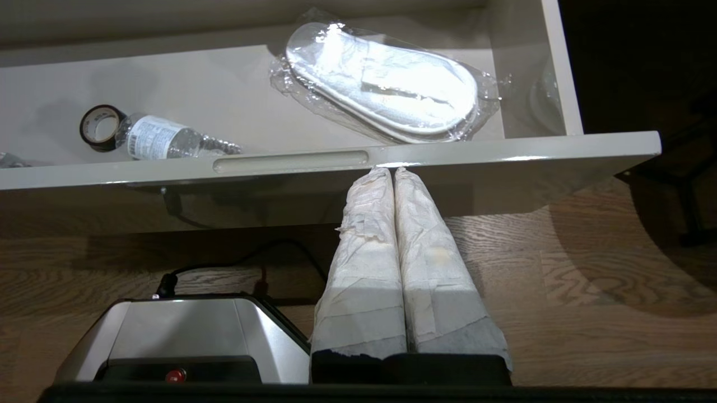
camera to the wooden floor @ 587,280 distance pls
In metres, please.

That's 0.815m.

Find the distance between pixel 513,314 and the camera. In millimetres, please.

Roughly 802mm.

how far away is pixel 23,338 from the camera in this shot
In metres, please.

Roughly 0.839m from the viewpoint.

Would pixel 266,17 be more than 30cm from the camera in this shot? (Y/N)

Y

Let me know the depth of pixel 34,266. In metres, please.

Roughly 0.878m from the viewpoint.

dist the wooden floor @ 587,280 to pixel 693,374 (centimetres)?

Somewhere around 29.9cm.

